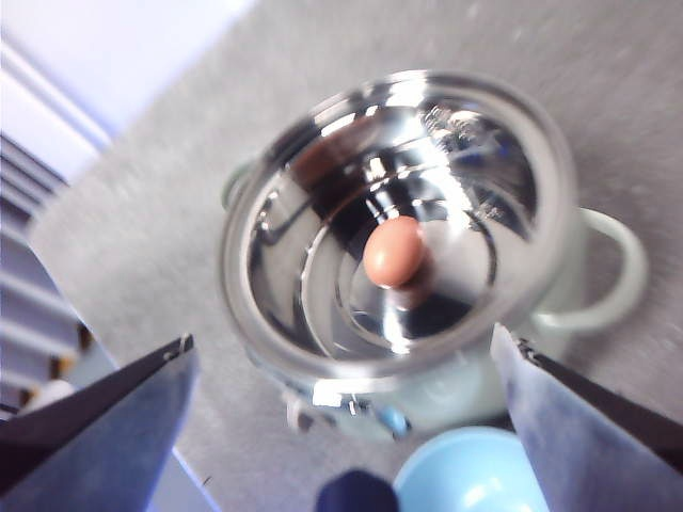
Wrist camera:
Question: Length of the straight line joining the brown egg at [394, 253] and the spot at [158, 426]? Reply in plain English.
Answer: As the crow flies, the brown egg at [394, 253] to the spot at [158, 426] is 0.253 m.

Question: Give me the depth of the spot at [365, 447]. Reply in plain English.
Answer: The spot at [365, 447] appears at a camera distance of 0.373 m.

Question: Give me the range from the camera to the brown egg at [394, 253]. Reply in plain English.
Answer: The z-distance from the camera to the brown egg at [394, 253] is 0.343 m.

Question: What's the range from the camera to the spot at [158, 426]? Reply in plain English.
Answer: From where the picture was taken, the spot at [158, 426] is about 0.104 m away.

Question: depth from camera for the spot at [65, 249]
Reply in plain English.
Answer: The spot at [65, 249] appears at a camera distance of 0.661 m.

